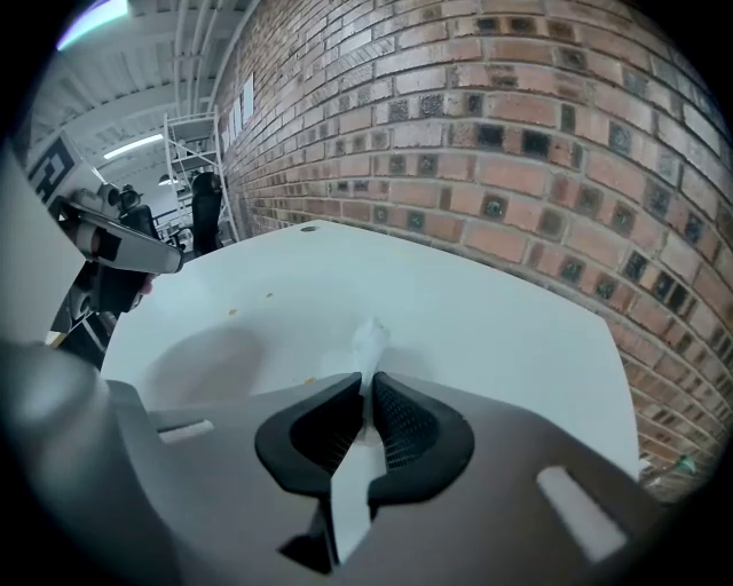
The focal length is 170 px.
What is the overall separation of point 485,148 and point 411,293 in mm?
281

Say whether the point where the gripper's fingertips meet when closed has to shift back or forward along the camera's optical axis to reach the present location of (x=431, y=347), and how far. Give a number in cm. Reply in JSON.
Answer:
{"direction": "forward", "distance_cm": 4.6}

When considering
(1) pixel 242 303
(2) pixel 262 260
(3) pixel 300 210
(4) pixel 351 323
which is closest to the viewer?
(4) pixel 351 323

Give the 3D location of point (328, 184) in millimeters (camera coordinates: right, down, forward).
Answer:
(-131, -330, 493)

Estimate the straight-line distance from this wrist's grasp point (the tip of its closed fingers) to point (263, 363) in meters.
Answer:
0.092

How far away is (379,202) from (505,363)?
41.0cm

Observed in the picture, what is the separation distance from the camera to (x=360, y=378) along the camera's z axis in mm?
101

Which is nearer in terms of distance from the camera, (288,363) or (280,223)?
(288,363)

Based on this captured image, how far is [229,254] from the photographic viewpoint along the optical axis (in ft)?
1.103

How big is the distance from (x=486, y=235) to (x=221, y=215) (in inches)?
109.01

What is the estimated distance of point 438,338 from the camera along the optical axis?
6.35 inches

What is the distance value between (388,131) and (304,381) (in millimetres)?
465

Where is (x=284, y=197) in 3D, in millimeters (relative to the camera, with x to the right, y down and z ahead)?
(-395, -427, 705)

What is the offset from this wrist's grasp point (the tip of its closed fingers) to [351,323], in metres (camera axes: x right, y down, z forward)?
(-0.012, -0.017, 0.072)

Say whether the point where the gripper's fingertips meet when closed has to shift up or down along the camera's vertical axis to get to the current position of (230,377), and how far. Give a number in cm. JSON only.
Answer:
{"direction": "down", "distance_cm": 2.4}

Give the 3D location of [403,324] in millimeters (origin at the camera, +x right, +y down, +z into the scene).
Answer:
(36, 37, 177)

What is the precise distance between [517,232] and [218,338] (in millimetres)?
458

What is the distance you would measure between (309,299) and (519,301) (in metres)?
0.294

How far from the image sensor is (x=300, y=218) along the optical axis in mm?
683

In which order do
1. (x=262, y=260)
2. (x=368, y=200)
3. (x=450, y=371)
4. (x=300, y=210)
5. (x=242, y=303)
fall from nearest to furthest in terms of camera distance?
(x=450, y=371) → (x=242, y=303) → (x=262, y=260) → (x=368, y=200) → (x=300, y=210)

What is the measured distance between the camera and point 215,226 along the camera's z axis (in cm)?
109.4

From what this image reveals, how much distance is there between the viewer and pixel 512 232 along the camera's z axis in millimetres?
244

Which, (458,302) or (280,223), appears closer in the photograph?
(458,302)

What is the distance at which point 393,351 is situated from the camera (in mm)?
150

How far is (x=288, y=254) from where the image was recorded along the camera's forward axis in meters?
0.324

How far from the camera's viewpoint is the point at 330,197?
1.675 feet

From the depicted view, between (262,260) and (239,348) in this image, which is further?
(262,260)
